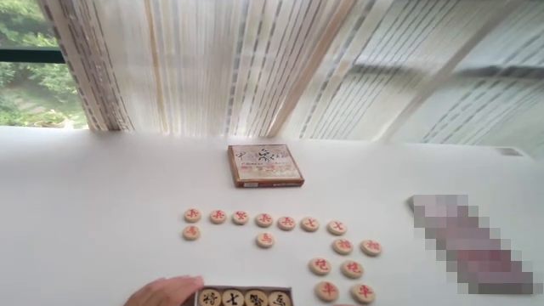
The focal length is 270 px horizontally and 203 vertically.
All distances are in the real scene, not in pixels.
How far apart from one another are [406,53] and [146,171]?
0.555 meters

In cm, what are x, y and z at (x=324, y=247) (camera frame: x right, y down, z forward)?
(6.5, 17.5, 40.8)

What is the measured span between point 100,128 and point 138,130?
84 mm

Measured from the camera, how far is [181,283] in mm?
278

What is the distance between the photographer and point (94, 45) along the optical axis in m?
0.331

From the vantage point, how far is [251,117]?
55.0 cm

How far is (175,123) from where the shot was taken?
0.527 meters

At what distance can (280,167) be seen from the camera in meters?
0.499

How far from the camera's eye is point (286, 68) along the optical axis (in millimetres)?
439

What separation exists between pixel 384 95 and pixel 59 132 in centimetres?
66.5

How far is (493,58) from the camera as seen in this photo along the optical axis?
1.824ft

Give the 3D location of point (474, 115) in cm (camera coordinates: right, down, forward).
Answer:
(39.3, -10.4, 70.2)

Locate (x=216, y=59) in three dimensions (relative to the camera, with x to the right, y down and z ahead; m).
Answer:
(-0.088, -0.192, 0.405)

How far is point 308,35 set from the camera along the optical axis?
39.4 cm

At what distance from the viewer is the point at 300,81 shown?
47.0 centimetres

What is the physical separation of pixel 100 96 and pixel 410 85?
571mm

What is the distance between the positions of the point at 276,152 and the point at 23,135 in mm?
522
